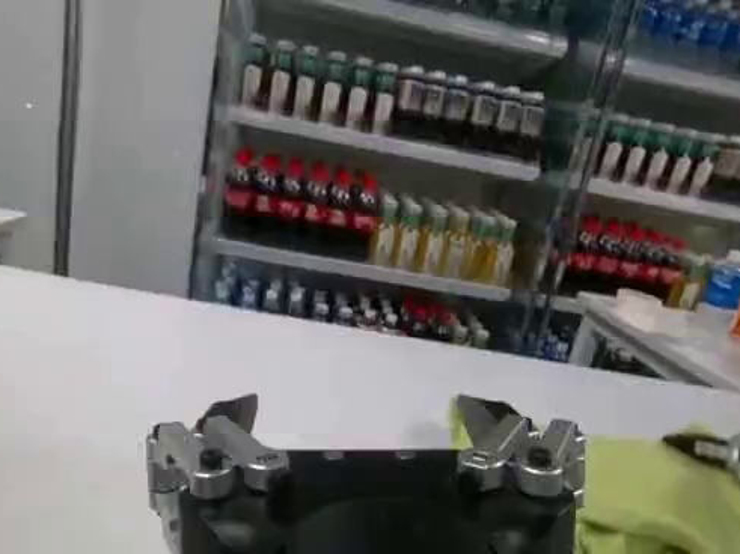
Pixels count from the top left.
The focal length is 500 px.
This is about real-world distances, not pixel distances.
Q: distance between the point at [635, 309] and the point at [88, 343]? No need to be exact.
=> Roughly 119 cm in a straight line.
Which has the lower depth value, the point at [134, 393] or the point at [410, 57]?
=> The point at [134, 393], it seems.
Looking at this photo, is the point at [88, 343] or the point at [635, 309] farther from where the picture was taken?
=> The more distant is the point at [635, 309].
How far is the point at [718, 137] from where the picture was taken? No need to be exact.
=> That's 155 cm.
Give me the depth of the point at [454, 205]. No need to be exact.
=> 154 cm from the camera.
How far off is the point at [657, 271] from whoever took this picture? No need to be exact.
=> The camera is 158 cm from the point at [657, 271].
